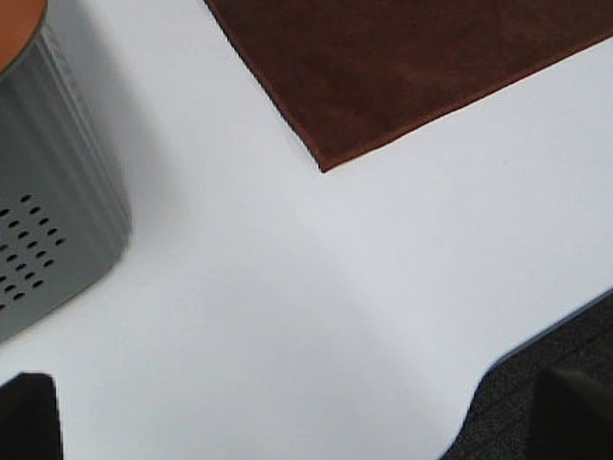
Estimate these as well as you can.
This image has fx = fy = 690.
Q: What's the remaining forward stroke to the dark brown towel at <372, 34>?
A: Approx. 36.7 cm
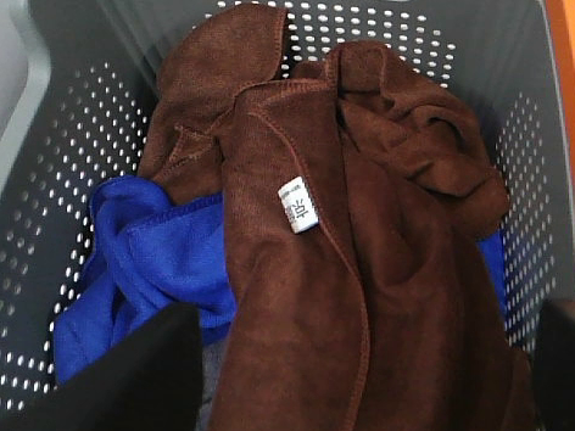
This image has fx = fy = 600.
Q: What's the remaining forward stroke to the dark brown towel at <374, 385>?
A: Approx. 14.1 cm
